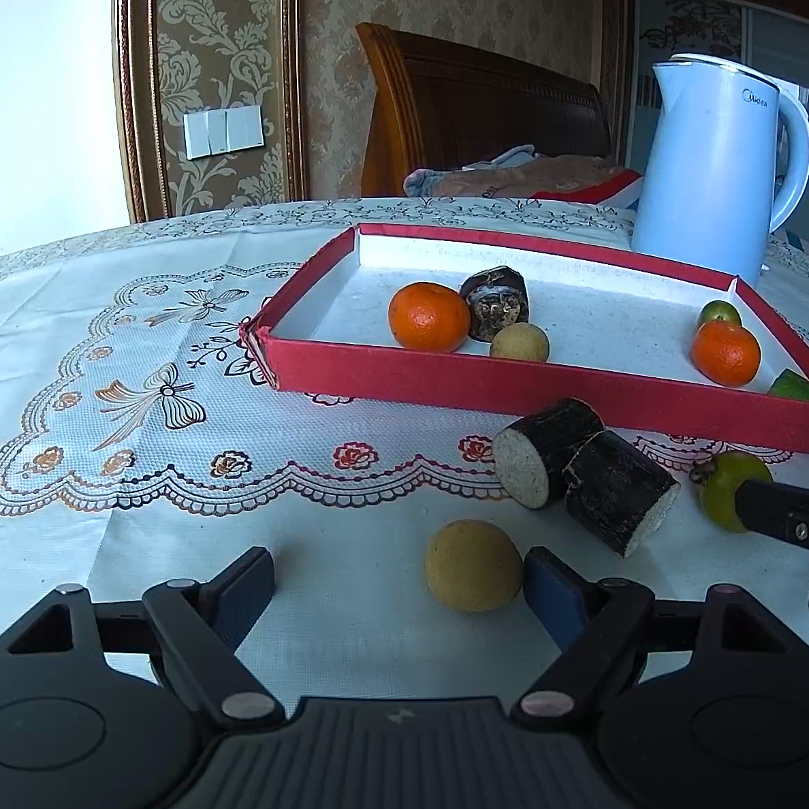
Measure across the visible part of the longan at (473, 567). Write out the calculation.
Real size ≈ 2.9 cm
Endpoints: (466, 519), (481, 612)
Size in pixels = √((481 − 466)² + (612 − 519)²) = 94 px
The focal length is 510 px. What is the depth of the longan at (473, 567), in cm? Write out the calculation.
Distance from the camera = focal length × real size / size in pixels = 510 × 2.9 / 94 = 15.7 cm
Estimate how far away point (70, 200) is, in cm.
67.7
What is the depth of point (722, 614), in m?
0.076
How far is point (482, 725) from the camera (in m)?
0.056
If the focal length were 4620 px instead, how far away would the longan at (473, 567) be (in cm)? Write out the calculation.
Distance from the camera = focal length × real size / size in pixels = 4620 × 2.9 / 94 = 142.5 cm
